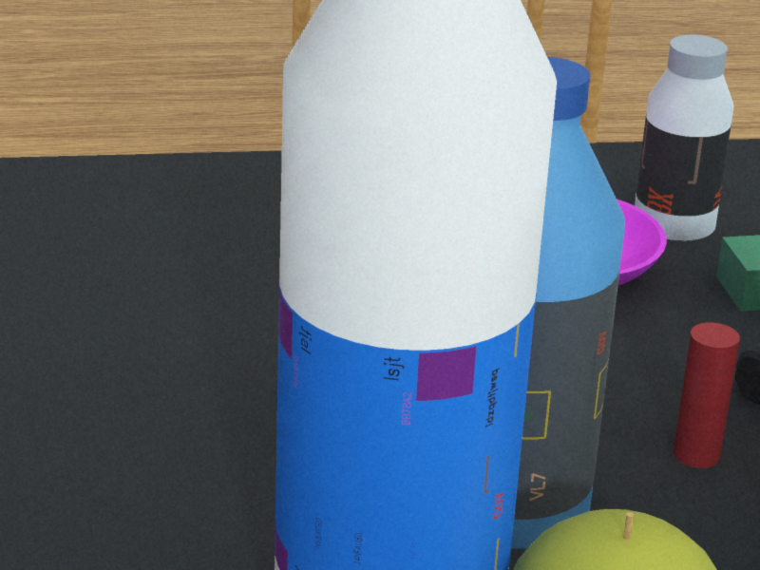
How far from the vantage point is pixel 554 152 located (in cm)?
67.6

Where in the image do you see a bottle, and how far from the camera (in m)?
(686, 140), 0.957 m

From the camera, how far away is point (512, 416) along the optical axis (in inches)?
24.38

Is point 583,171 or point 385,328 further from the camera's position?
point 583,171

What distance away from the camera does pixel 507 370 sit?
0.604 m

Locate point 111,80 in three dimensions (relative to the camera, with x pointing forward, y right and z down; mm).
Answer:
(3030, -450, -343)

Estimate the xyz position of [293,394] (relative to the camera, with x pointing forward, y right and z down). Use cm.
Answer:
(61.6, -3.0, 3.7)

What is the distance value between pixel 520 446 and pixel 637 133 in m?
2.343

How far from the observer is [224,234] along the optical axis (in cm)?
97.1

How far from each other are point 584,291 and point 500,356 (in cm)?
10.2

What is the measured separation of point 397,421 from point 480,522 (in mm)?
59

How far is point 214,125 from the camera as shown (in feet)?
9.483

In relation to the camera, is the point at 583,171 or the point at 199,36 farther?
the point at 199,36

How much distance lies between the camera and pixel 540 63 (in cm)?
56.7

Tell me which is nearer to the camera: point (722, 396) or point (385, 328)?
point (385, 328)

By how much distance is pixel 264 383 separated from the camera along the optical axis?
2.772 ft

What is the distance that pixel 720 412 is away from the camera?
788 millimetres

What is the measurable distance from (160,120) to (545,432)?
2.247m
